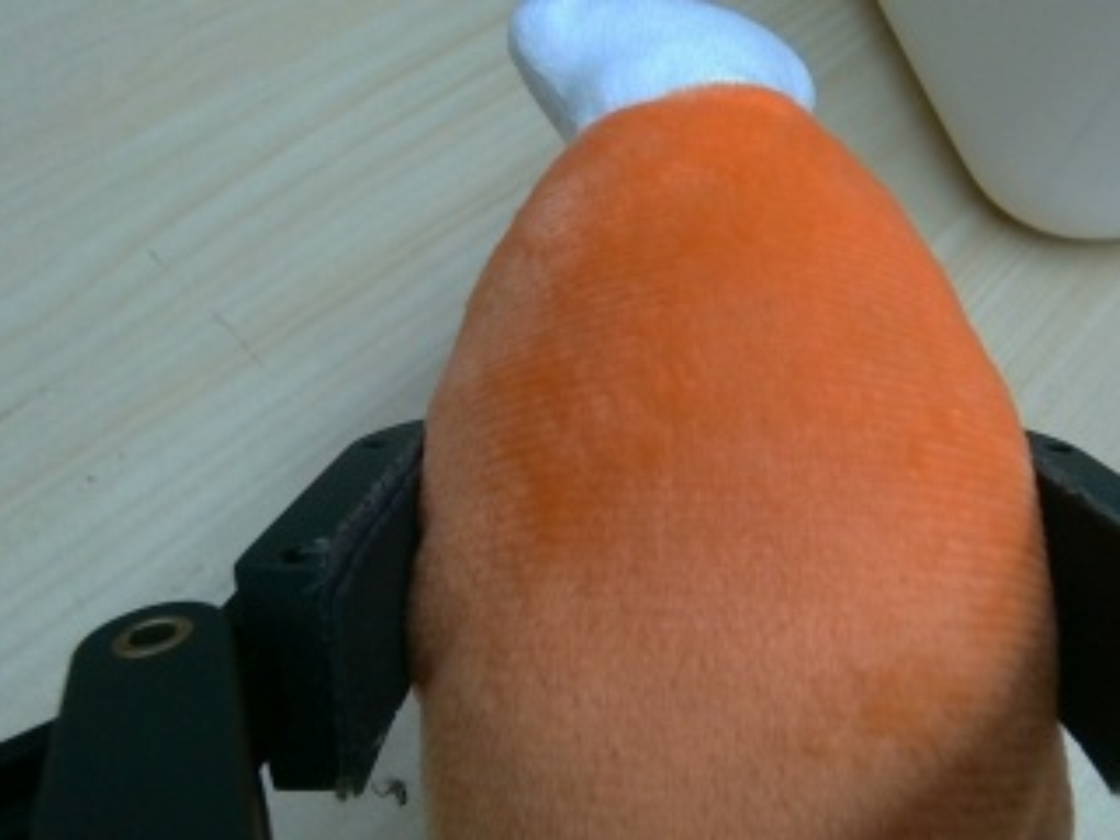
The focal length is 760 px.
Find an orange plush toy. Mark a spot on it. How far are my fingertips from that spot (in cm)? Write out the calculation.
Where the fingertips would meet: at (702, 470), depth: about 11.4 cm
Orange plush toy: at (733, 631), depth: about 6.2 cm
Ahead = object depth - fingertip depth = 6.2 - 11.4 = -5.2 cm
Right of the fingertips: about -0.2 cm
Down from the fingertips: about 1.0 cm
Distance = sqrt(ahead^2 + right^2 + down^2) = sqrt((-5.2)^2 + (-0.2)^2 + 1.0^2) = 5.3 cm
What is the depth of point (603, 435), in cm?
6.9
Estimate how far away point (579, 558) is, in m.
0.067
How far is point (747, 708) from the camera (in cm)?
6.1
